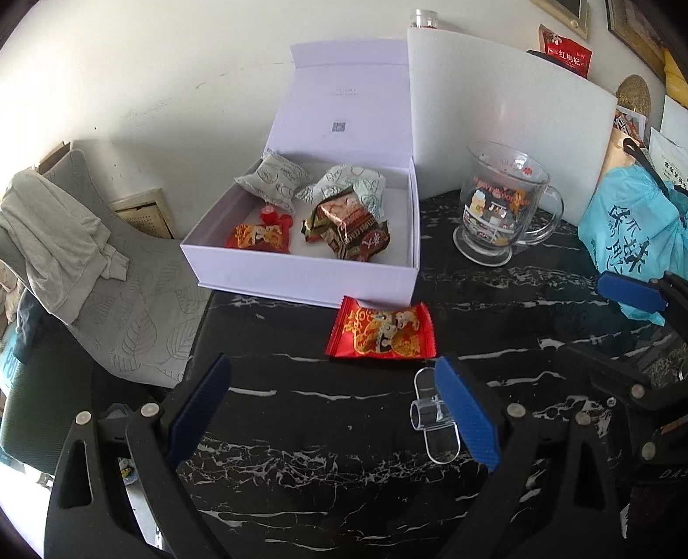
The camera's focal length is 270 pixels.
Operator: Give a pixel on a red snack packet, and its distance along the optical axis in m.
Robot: (x=382, y=332), 0.207 meters
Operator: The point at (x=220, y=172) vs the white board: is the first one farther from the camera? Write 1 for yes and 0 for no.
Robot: 1
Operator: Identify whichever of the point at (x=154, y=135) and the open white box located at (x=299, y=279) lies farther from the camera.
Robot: point at (x=154, y=135)
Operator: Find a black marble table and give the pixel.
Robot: (x=299, y=410)
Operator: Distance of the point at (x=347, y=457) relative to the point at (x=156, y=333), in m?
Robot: 0.604
